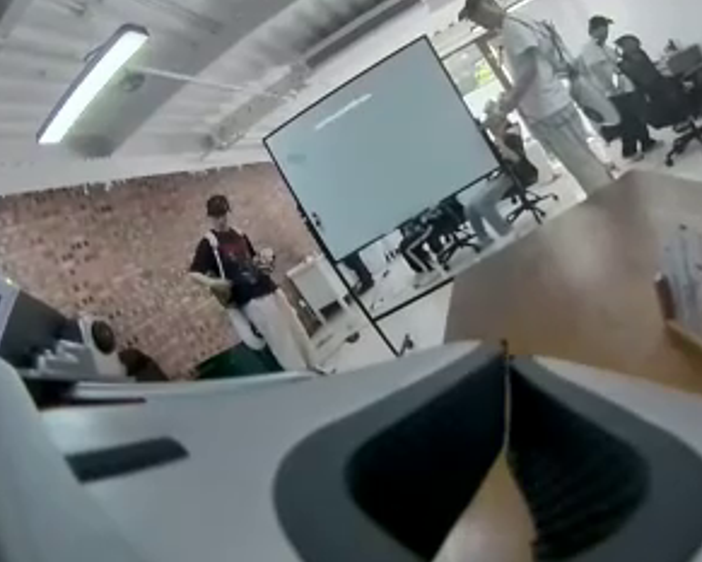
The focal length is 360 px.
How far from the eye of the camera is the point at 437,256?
4.085m

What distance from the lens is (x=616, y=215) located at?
2.061ft

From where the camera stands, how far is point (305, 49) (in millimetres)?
3819

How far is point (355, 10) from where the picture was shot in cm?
337.8

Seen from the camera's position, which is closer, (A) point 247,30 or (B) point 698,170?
(B) point 698,170

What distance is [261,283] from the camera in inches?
125.09

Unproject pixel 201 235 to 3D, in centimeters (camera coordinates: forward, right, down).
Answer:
(437.1, -169.8, -44.3)

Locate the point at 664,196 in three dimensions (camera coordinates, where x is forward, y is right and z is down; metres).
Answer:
(0.525, 0.604, -0.130)

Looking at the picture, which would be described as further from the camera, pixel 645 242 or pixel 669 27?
pixel 669 27

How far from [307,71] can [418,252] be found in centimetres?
237.8

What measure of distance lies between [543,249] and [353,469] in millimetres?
811

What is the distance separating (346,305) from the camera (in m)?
5.271

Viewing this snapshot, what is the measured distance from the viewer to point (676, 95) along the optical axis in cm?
166.1

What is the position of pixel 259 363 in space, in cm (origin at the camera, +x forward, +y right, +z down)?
(348.0, -79.9, 71.3)

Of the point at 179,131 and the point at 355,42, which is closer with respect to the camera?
the point at 355,42

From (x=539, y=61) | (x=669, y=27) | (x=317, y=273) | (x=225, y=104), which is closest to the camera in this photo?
(x=539, y=61)

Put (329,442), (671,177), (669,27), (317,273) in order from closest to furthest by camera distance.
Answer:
1. (329,442)
2. (671,177)
3. (669,27)
4. (317,273)

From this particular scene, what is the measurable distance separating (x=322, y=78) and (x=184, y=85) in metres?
1.623

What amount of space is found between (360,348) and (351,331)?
0.688 metres

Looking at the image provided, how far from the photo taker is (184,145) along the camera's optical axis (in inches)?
180.51

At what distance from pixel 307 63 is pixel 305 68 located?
142mm

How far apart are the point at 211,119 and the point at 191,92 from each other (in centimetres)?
86.8

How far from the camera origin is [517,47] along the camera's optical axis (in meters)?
1.630
